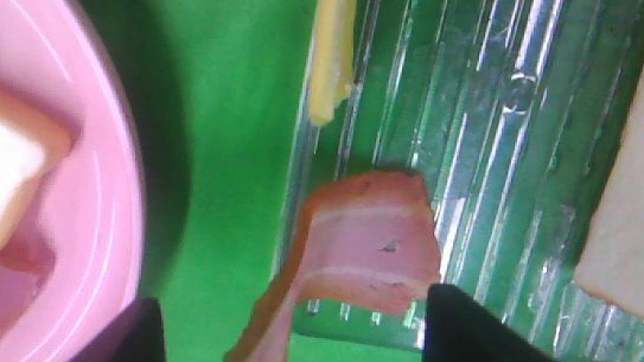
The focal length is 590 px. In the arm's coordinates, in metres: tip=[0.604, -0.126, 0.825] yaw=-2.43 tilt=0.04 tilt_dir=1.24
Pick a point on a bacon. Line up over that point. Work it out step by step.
Bacon: pixel (367, 248)
Where the gripper would land: (286, 251)
Offset right in the picture ~ 0.026 m
Offset up in the picture ~ -0.019 m
Picture right, in the arm's axes = (cos(yaw), sin(yaw)) = (cos(-2.43), sin(-2.43)) = (-0.757, -0.653)
Picture up, in the arm's axes = (-sin(yaw), cos(yaw)) = (0.653, -0.757)
Move = offset right * picture right + offset up * picture up = 0.026 * (-0.757, -0.653) + (-0.019) * (0.653, -0.757) = (-0.032, -0.003) m
Goal = tip + move = (0.604, -0.126) + (-0.032, -0.003) = (0.572, -0.129) m
Length of the move = sqrt((-0.032)**2 + (-0.003)**2) = 0.032 m
Already lined up (within 0.02 m)? 0.032 >= 0.02, so no
